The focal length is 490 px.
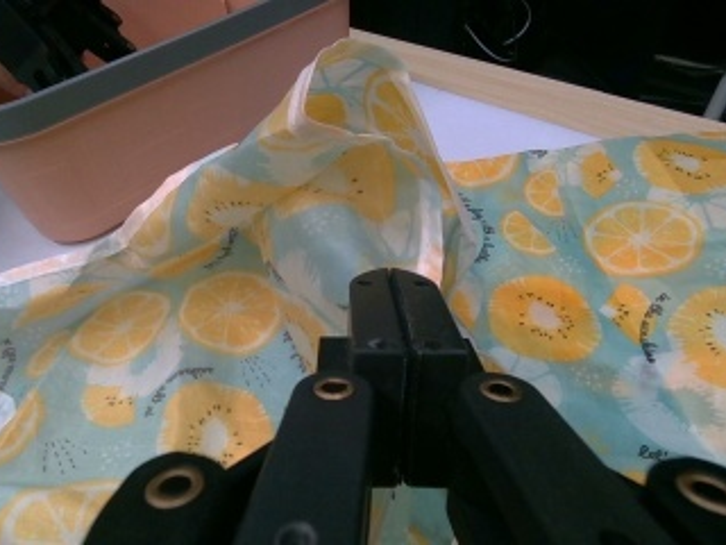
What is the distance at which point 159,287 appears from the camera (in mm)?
224

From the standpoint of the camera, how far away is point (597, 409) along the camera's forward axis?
19.4cm

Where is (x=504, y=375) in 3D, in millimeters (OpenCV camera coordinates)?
(22, 16, 78)

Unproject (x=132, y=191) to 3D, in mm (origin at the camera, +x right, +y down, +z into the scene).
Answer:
(-139, -48, 289)

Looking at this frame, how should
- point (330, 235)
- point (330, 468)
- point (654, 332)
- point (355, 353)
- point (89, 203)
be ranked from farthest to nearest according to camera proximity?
1. point (89, 203)
2. point (654, 332)
3. point (330, 235)
4. point (355, 353)
5. point (330, 468)

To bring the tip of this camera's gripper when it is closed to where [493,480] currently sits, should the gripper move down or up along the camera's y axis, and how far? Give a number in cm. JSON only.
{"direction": "down", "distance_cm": 1.9}

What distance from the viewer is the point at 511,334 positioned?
22.1cm

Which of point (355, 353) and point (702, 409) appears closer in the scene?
point (355, 353)

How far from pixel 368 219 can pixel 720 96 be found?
151.2 cm

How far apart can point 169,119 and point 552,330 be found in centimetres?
23.4

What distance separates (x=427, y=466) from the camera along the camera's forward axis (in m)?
0.085

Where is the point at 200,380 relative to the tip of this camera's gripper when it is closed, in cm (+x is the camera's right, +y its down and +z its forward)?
(-7.1, 3.9, 9.2)

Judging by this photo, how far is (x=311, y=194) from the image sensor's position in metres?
0.176

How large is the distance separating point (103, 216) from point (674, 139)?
12.94 inches

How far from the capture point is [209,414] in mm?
195

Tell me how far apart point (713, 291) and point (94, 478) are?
264mm

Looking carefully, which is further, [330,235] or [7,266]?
[7,266]

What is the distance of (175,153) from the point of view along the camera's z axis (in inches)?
11.68

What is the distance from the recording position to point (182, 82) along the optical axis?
274 millimetres

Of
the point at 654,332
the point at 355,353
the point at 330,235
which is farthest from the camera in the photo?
the point at 654,332

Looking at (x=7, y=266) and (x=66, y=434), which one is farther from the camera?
(x=7, y=266)

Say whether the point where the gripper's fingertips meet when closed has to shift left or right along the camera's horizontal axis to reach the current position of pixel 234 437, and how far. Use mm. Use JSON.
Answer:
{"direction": "left", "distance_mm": 53}

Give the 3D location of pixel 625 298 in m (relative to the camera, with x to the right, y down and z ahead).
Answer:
(0.118, 0.012, 0.229)

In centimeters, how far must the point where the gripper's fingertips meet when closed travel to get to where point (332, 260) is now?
6.1

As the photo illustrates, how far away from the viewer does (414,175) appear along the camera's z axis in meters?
0.167

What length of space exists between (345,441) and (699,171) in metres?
0.275

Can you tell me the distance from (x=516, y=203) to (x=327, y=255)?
143mm
